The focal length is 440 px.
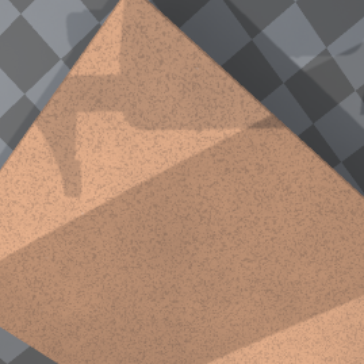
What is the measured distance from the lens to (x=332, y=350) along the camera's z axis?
0.19 m

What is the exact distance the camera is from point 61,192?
0.18 meters

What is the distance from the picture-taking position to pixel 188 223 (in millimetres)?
183

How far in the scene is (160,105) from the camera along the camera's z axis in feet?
0.56

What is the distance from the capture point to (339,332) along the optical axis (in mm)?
192

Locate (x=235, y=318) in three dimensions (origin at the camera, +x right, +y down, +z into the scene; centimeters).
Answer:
(2.5, 6.2, 19.3)

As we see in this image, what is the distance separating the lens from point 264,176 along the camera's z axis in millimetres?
176

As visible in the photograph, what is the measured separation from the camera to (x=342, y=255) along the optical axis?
0.18 m

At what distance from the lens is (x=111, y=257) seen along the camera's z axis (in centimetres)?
18.9

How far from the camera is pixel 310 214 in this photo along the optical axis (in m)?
0.18

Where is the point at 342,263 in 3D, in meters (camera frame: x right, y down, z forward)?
(0.070, 0.035, 0.183)
